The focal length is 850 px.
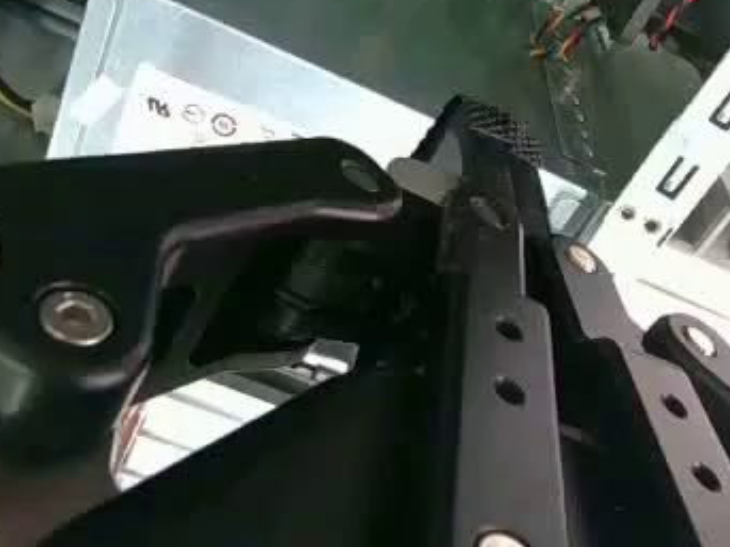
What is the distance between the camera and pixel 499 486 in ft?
0.235

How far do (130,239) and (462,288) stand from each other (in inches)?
1.45

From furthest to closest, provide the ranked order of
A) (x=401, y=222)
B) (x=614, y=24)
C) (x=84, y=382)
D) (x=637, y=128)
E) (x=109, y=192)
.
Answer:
1. (x=637, y=128)
2. (x=614, y=24)
3. (x=401, y=222)
4. (x=109, y=192)
5. (x=84, y=382)

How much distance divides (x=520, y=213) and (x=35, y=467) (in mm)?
81

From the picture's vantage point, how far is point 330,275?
109mm

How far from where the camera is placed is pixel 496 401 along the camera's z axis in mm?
81

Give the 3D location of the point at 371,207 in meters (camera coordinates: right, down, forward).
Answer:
(0.001, -0.008, 0.108)

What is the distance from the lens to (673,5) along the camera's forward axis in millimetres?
187

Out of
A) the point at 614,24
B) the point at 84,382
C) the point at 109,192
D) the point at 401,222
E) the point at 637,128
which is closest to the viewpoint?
the point at 84,382

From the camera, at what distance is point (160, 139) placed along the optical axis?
0.226m

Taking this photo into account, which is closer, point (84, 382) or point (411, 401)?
point (84, 382)

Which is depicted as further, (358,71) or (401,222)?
(358,71)

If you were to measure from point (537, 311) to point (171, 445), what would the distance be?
477mm

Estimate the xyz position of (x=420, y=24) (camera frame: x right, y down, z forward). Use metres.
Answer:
(0.017, -0.078, 0.259)

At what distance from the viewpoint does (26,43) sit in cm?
34.2

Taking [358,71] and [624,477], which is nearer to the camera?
[624,477]

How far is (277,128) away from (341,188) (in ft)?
0.384

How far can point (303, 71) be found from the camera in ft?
0.689

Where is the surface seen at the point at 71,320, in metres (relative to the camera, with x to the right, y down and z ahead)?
(-0.025, 0.004, 0.073)

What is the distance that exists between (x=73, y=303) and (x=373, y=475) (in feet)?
0.101

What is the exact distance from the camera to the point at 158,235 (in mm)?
87

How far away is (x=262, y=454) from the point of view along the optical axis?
7.7cm

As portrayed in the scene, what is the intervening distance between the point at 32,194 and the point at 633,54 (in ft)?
0.820
